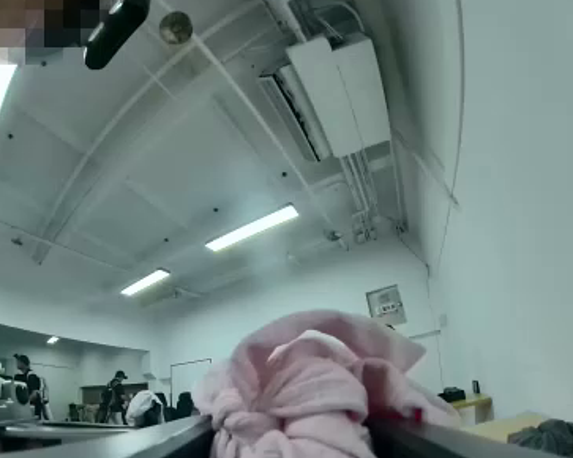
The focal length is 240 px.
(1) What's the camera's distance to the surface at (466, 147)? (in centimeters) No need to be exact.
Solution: about 116 centimeters
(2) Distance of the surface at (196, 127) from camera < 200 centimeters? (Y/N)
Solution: N
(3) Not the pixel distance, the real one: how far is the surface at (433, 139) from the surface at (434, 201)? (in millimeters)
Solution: about 596 millimeters
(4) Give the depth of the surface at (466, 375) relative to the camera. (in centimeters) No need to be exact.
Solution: about 178 centimeters
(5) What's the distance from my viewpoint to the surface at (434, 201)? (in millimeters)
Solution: about 2028 millimeters
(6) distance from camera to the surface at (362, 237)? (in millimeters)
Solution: about 3667 millimeters
